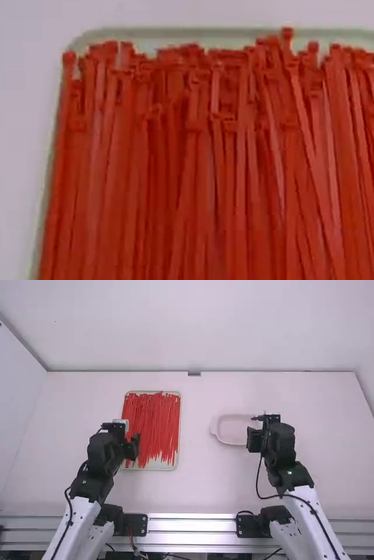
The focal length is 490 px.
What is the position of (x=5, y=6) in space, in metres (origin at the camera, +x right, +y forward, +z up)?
(-0.145, 0.445, 0.107)

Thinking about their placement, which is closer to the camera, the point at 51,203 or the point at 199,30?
the point at 51,203

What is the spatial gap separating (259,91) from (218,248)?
0.421 ft

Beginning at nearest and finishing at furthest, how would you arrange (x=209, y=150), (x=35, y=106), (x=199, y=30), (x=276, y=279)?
(x=276, y=279) < (x=209, y=150) < (x=35, y=106) < (x=199, y=30)

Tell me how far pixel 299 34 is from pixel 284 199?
16.4cm

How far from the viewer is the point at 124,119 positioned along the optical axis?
13.55 inches

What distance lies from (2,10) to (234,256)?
29.1cm

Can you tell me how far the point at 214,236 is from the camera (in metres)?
0.29

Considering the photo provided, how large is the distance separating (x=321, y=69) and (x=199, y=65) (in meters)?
0.10

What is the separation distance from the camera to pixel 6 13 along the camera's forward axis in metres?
0.44

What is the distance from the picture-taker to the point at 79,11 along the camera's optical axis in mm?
440

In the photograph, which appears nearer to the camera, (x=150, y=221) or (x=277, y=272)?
(x=277, y=272)

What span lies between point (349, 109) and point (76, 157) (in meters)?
0.20

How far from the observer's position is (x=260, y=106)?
0.36m

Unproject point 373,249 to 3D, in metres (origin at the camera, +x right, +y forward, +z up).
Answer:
(0.115, 0.285, -0.067)

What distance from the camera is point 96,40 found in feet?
1.34

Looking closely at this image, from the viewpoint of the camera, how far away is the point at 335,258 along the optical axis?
0.922ft

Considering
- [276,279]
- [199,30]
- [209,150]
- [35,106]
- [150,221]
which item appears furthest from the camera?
[199,30]

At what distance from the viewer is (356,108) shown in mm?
351

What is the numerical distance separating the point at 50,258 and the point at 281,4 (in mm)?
291

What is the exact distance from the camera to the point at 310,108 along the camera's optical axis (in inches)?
13.90

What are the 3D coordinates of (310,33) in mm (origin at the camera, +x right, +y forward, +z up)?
(103, 407, 89)

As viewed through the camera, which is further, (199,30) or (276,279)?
(199,30)
